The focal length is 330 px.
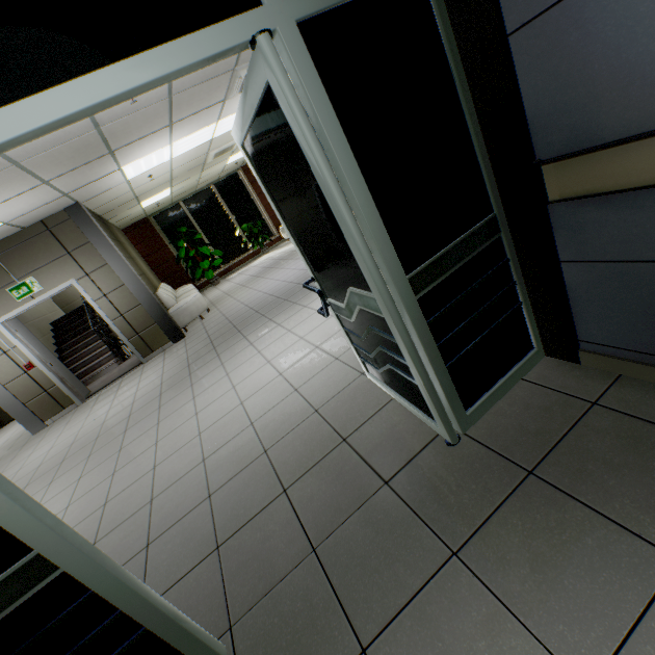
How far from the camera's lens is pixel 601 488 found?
133 centimetres

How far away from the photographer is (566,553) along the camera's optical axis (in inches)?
47.8

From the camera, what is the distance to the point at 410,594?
4.41 feet

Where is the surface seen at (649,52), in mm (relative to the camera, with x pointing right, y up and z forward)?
(969, 828, 999)

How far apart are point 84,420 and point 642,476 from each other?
7.23 meters

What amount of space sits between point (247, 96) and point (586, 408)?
7.03ft

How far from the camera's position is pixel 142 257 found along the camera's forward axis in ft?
40.6

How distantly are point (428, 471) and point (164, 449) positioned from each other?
2835 mm

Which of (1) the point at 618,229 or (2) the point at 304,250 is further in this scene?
(2) the point at 304,250

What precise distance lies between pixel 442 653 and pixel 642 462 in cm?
106

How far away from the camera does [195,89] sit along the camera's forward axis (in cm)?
463

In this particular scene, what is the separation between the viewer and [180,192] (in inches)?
448

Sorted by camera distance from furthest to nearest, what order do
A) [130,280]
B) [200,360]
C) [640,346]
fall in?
[130,280] → [200,360] → [640,346]

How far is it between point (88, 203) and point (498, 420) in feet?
27.3

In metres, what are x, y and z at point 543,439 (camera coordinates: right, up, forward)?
(1.05, -0.54, 1.61)

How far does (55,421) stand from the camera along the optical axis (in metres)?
6.87

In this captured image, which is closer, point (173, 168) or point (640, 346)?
point (640, 346)

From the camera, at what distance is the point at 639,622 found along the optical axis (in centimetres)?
100

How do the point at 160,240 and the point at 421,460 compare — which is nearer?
the point at 421,460

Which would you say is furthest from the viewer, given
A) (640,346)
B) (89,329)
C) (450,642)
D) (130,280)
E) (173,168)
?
(89,329)

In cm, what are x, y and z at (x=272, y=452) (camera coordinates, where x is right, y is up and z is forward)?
(-42, -96, 254)

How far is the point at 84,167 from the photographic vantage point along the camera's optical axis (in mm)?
5075

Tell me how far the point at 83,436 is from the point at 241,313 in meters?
3.30
